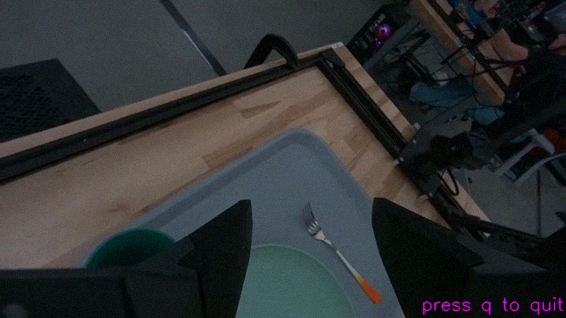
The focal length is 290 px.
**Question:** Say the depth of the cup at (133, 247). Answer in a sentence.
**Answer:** The cup at (133, 247) lies at roughly 26.1 cm from the camera.

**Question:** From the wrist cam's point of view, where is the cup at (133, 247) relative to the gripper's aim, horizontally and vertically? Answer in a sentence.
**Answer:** To point right at the cup at (133, 247), I need to shift 15.0 cm to the left and 10.8 cm down.

